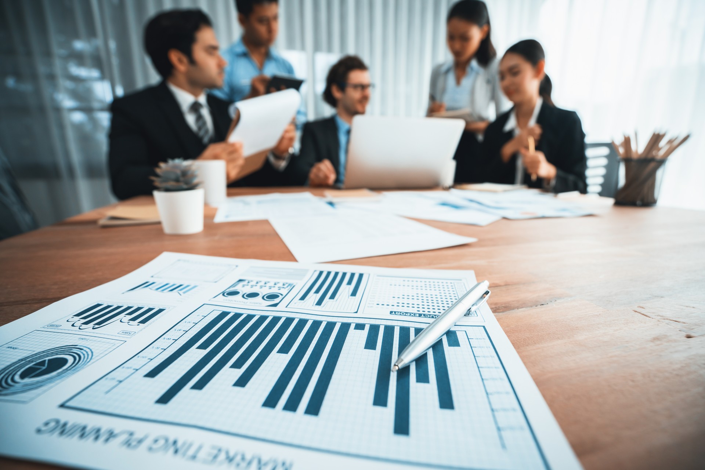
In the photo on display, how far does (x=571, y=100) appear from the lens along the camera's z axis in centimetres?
259

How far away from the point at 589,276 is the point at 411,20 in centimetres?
286

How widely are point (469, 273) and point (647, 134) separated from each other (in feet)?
8.29

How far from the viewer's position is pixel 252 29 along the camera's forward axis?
1880mm

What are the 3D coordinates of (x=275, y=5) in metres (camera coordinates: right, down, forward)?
(-0.41, -1.23, 1.76)

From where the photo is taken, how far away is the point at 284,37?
2.40m

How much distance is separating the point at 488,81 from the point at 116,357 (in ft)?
7.23

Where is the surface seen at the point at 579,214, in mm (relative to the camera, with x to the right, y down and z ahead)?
(483, -43, 700)

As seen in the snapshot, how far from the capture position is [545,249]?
18.6 inches

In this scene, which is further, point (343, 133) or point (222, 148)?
point (343, 133)

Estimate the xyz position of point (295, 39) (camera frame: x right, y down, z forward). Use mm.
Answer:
(-416, -1438, 2412)

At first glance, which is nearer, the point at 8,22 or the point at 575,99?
the point at 8,22

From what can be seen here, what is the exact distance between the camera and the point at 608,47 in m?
2.20

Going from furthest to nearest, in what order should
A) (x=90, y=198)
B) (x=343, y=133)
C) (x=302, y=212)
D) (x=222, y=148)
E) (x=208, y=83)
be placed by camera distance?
(x=90, y=198)
(x=343, y=133)
(x=208, y=83)
(x=222, y=148)
(x=302, y=212)

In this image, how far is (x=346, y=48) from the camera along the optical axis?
2.52 metres

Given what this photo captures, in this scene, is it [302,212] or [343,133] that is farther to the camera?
[343,133]

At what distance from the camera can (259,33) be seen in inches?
73.9

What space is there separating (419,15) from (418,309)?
2.99 metres

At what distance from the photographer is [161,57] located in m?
1.25

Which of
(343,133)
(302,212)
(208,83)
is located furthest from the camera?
(343,133)

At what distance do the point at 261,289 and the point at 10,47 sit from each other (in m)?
2.82

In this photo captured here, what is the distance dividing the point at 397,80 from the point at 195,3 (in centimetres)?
153

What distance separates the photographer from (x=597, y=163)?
55.5 inches
